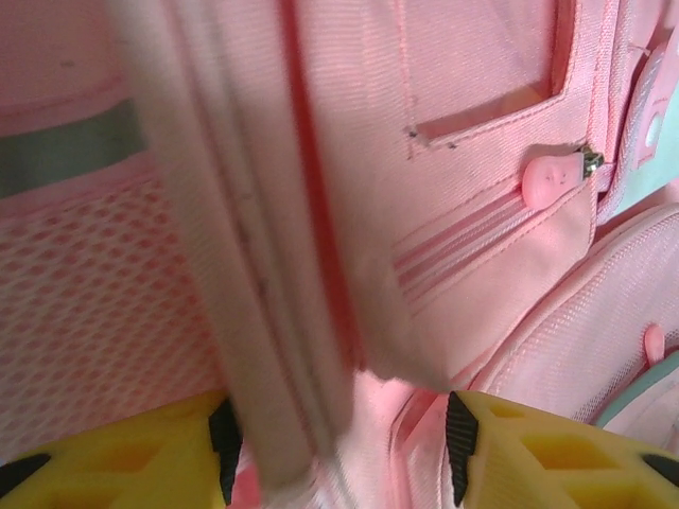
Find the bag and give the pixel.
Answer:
(477, 234)

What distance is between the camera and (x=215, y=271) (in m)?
0.072

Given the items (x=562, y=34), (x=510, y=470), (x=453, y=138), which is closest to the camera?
(x=510, y=470)

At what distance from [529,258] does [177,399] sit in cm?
9.8

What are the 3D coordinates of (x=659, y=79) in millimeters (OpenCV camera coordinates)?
(116, -64, 150)

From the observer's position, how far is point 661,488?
0.183 feet

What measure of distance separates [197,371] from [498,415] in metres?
0.060

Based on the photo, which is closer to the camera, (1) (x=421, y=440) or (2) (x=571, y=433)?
(2) (x=571, y=433)

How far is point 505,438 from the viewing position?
0.068 meters

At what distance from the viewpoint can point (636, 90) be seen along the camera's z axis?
144mm

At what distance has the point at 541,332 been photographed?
0.141 m

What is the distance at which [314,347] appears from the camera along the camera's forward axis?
0.084 metres

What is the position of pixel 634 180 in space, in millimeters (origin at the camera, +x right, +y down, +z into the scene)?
(120, -31, 168)

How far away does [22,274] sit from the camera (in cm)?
6.9

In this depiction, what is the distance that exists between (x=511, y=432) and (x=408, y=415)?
5.6 cm

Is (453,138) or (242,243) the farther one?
(453,138)

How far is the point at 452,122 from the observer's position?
97mm

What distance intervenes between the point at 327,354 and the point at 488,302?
0.048 m
